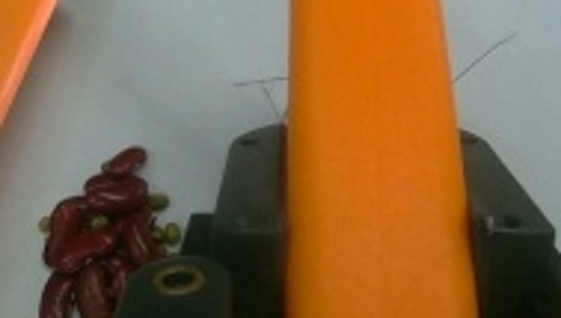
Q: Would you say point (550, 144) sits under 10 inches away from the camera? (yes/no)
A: yes
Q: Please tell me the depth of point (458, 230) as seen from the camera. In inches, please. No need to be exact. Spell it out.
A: three inches
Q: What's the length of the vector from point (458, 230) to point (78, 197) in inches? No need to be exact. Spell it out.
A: five inches
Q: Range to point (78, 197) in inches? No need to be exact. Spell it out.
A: seven inches
